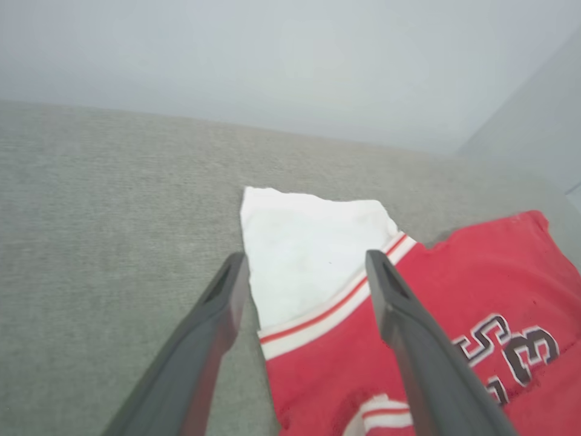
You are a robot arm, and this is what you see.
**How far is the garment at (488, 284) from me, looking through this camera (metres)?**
0.287 m

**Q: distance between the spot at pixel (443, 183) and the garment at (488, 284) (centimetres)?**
15.0 cm

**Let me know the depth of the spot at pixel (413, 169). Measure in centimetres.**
38.4 cm

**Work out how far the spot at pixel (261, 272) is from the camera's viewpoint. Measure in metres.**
0.217 m

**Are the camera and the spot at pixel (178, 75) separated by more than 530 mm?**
no

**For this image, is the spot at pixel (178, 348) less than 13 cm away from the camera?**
yes

